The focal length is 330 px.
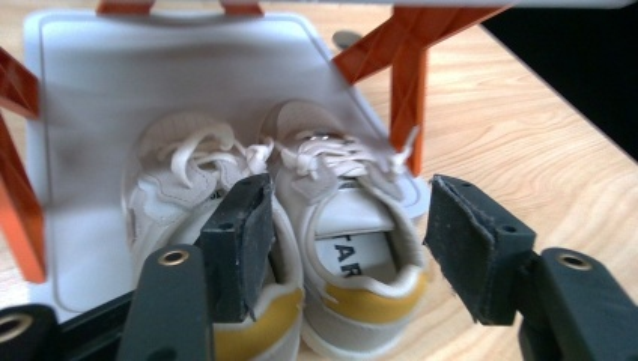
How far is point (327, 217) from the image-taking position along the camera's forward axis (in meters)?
0.149

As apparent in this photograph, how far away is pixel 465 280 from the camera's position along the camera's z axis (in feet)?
0.270

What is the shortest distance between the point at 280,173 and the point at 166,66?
0.166 meters

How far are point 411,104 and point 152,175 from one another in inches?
7.01

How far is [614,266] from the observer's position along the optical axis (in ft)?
0.871

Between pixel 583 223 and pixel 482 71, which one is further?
pixel 482 71

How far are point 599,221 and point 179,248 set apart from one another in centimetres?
36.4

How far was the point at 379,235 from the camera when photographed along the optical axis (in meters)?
0.157

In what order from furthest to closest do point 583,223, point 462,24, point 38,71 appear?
point 583,223
point 38,71
point 462,24

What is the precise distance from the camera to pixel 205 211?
0.121 meters

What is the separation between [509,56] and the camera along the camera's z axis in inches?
17.85

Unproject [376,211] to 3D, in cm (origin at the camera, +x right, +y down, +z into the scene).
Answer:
(2.8, 1.5, 15.9)

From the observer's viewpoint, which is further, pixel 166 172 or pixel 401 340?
pixel 401 340

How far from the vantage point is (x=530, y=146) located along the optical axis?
337 mm

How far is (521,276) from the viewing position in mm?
70

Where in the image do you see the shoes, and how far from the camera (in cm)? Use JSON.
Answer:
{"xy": [301, 226], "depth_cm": 13.6}

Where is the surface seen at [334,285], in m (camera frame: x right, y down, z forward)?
(0.006, 0.040, 0.124)

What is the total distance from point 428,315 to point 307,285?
0.372 ft
